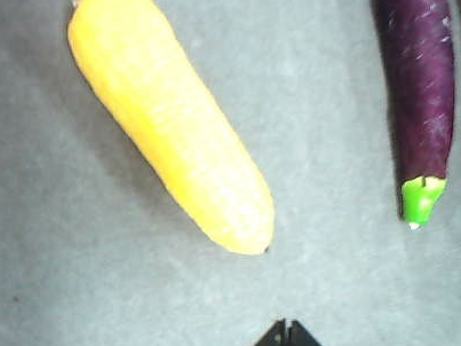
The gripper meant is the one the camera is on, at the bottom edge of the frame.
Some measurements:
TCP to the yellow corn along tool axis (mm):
116
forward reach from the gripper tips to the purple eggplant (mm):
214
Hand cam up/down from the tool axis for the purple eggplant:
up
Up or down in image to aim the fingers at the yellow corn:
up
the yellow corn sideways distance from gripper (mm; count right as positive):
-51
